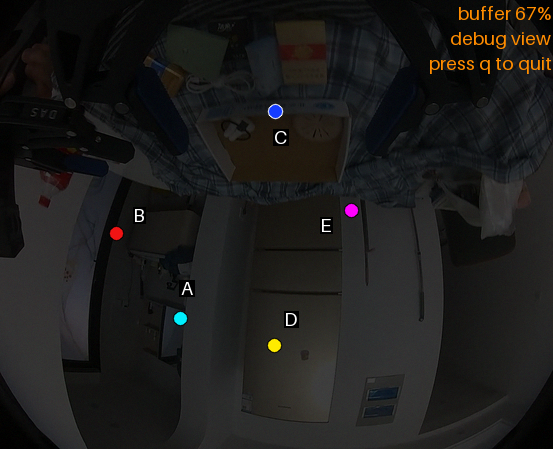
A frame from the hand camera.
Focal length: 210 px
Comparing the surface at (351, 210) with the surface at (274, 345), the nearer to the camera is the surface at (274, 345).
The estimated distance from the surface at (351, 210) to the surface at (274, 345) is 1.3 meters.
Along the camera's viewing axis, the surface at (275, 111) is 0.3 meters out.
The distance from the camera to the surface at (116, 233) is 1.7 meters.
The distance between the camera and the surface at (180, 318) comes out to 1.9 meters.
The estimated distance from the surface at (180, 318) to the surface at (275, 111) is 2.2 meters.
